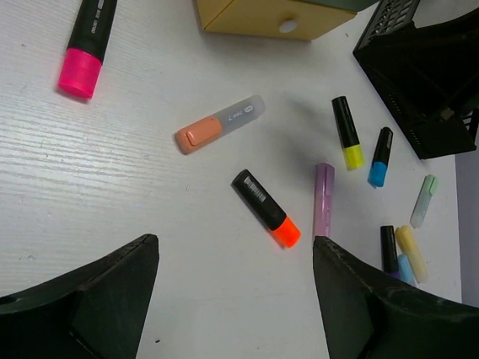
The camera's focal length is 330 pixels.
- What distance is the blue highlighter at (x=379, y=170) from the camera at, in inches? Digits only.
= 20.2
- What distance is the white knob from the camera at, in inches? Digits only.
= 14.5
- What distance is the pink marker at (x=324, y=170) from the camera at, in inches? Digits only.
= 17.1
- What distance is the pink cap at (x=80, y=71) from the camera at, in inches? Digits only.
= 10.3
